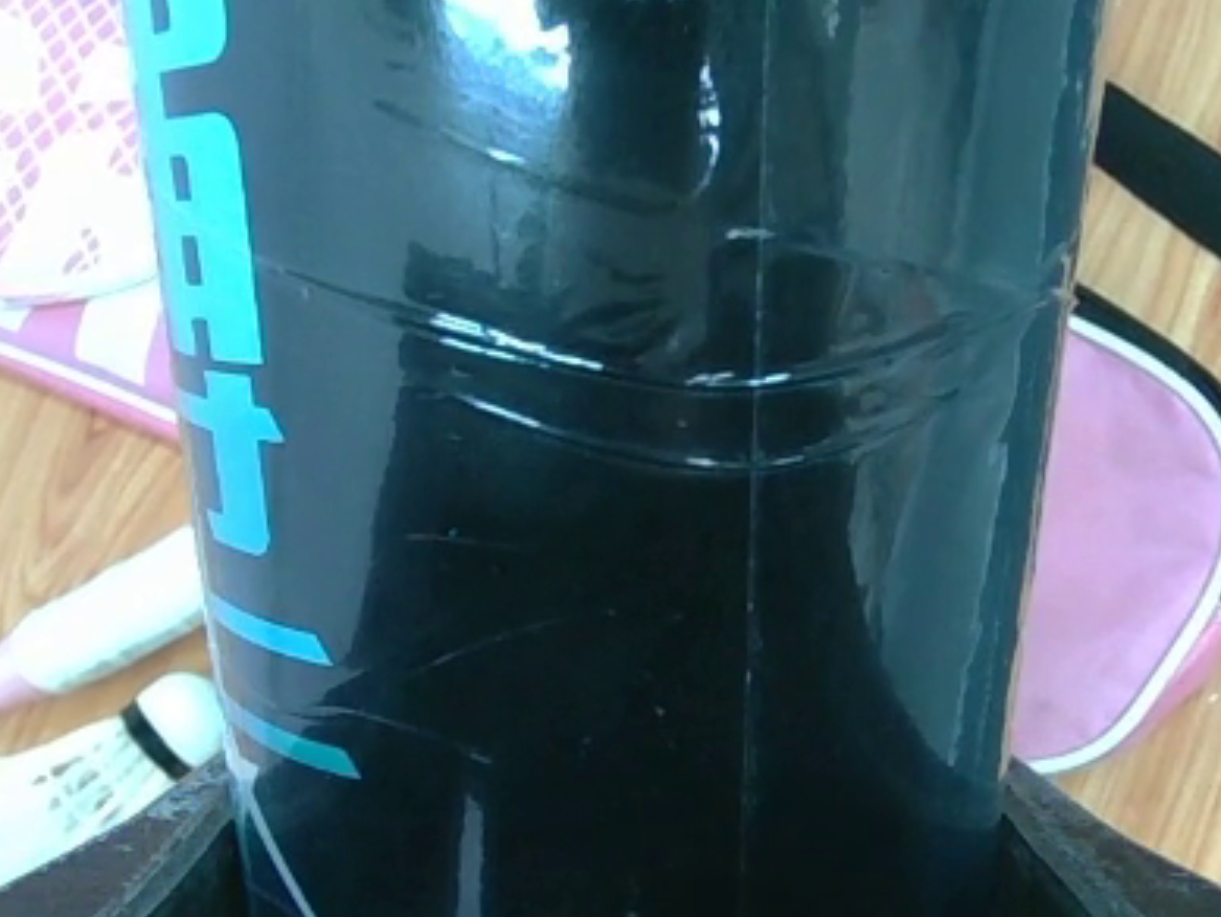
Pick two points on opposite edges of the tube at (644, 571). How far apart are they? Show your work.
Real span ≈ 5.9 cm
Edge pixels: (205, 571), (1024, 571)
Span in the image = 1024 - 205 = 819 px
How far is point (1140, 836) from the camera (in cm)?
29.7
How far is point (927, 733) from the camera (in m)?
0.096
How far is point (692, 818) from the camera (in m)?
0.091
